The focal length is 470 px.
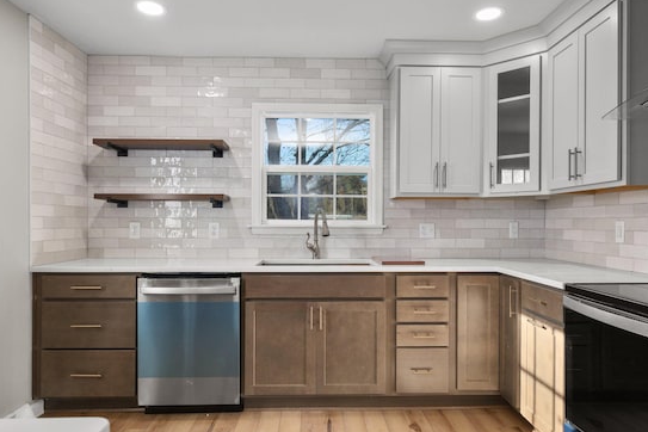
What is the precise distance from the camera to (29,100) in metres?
2.98

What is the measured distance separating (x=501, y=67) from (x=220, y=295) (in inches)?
97.6

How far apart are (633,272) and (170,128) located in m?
3.28

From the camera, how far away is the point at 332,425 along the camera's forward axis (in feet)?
9.23

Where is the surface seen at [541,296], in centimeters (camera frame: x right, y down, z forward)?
(116, 43, 249)

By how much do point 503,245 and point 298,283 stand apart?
172cm

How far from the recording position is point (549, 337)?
2388 mm

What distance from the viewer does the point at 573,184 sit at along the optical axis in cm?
275

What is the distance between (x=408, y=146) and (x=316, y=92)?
0.87 metres

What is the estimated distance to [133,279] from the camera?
2.97 metres

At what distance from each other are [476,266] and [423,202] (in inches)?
32.0

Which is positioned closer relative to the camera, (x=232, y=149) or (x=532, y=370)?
(x=532, y=370)

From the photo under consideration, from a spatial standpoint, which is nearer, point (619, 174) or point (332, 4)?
point (619, 174)

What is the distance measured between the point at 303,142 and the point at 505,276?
72.2 inches

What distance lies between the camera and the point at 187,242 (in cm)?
366

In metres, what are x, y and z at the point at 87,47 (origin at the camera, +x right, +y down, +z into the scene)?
(-1.75, -1.25, 3.51)

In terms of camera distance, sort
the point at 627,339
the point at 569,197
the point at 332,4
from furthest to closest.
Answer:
the point at 569,197
the point at 332,4
the point at 627,339

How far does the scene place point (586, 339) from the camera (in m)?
1.88

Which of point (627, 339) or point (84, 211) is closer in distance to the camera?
point (627, 339)

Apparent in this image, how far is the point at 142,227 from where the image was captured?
3.66 m

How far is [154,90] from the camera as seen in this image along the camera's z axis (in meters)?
3.66

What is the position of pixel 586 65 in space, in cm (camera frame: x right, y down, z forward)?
(147, -84, 262)

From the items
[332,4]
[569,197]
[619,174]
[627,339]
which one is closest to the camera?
[627,339]
